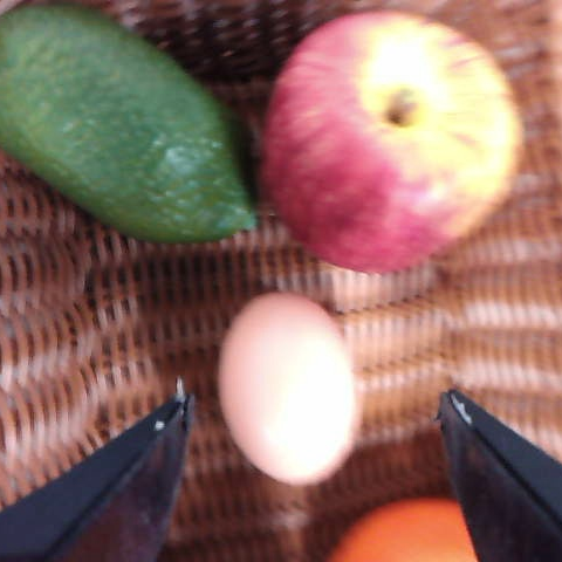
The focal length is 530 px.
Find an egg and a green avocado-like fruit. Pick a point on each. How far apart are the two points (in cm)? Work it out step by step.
Egg: at (287, 386), depth ≈ 15.8 cm
Green avocado-like fruit: at (94, 108), depth ≈ 13.4 cm
Offset in the image plane ≈ 8.8 cm
Depth offset = 15.8 − 13.4 = 2.4 cm
Total distance = √(offset in the image plane² + depth offset²) = √(8.8² + 2.4²) = 9.1 cm
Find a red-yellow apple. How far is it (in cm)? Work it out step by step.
Pixel: (391, 139)
Edge pixels: (270, 104), (508, 183)
Size in the image = √((508 − 270)² + (183 − 104)²) = 251 px
Actual size ≈ 6.7 cm
Depth = focal length × actual size ÷ size in the image = 530 × 6.7 ÷ 251 = 14.1 cm
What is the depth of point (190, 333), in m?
0.192
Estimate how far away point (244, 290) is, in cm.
19.6
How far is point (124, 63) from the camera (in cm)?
13.6
